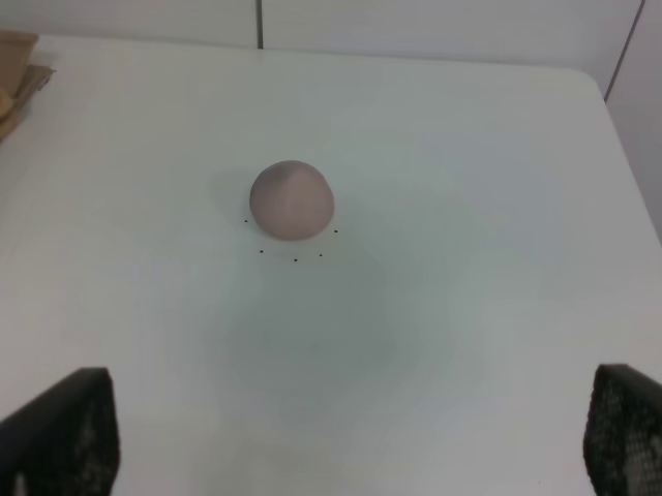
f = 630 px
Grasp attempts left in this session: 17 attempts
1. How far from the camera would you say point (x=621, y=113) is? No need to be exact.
about 0.73 metres
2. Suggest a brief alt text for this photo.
Robot gripper above a pale tabletop
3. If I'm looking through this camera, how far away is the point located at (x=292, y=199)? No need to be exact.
about 0.48 metres
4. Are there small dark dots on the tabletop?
Yes, a few small dark dots are visible on the tabletop.
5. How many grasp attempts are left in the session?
17 attempts
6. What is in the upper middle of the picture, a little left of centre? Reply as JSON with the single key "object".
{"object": "rounded pinkish-brown object"}
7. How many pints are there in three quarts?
6 pints
